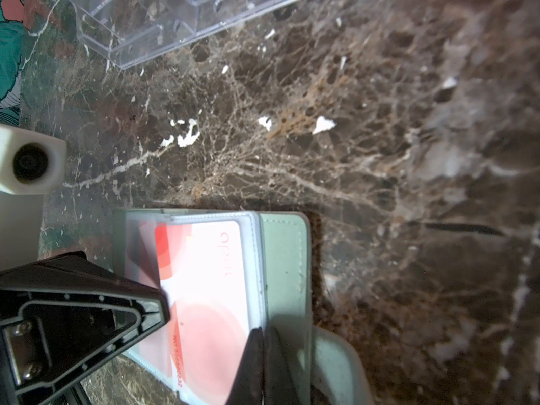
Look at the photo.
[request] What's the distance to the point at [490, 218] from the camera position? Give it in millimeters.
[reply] Depth: 64mm.
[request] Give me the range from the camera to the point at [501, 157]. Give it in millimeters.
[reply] Around 63mm.
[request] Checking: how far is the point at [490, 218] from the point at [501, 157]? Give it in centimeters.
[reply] roughly 1.5cm
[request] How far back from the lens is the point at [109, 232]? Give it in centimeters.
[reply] Estimated at 19.7cm.
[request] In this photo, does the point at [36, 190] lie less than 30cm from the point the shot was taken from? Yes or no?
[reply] yes
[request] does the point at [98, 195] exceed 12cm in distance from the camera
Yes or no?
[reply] yes
